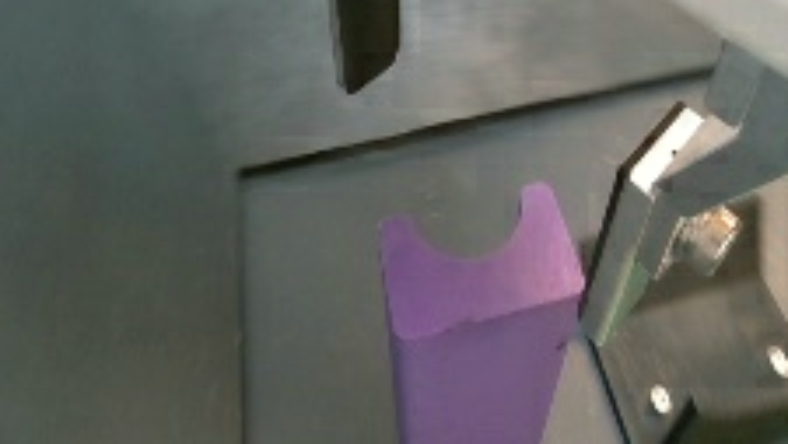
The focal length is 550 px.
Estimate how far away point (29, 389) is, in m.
0.224
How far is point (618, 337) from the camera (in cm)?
32.5
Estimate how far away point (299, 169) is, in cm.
39.4
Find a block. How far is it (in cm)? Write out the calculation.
Position in the image: (478, 344)
Opposite edges: (392, 372), (563, 355)
Size in pixels = sqrt((563 - 392)**2 + (372 - 355)**2) = 172 px
Real size ~ 5.8 cm
Depth = focal length * real size / size in pixels = 550 * 5.8 / 172 = 18.5 cm
